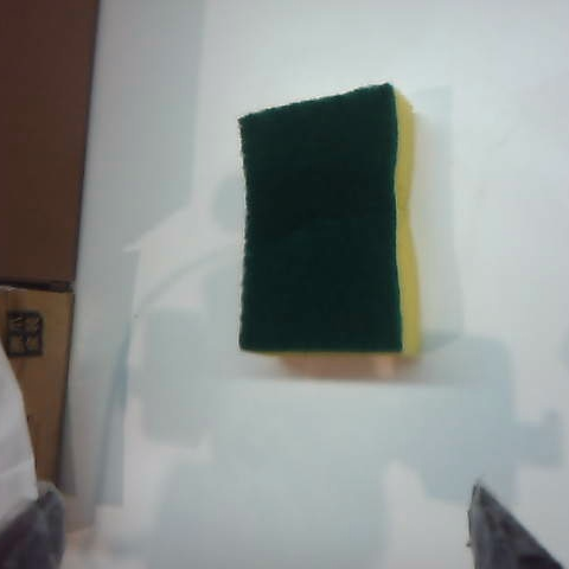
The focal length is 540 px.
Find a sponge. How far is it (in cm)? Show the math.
Location: (328, 254)
Endpoints: (328, 98), (329, 351)
Apparent size = sqrt((329 - 328)**2 + (351 - 98)**2) = 253 px
True size ~ 10.1 cm
Distance = focal length * true size / apparent size = 540 * 10.1 / 253 = 21.6 cm
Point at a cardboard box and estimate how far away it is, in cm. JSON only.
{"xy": [31, 319], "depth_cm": 28.0}
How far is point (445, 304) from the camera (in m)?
0.22
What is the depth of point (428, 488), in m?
0.21
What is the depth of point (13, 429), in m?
0.25
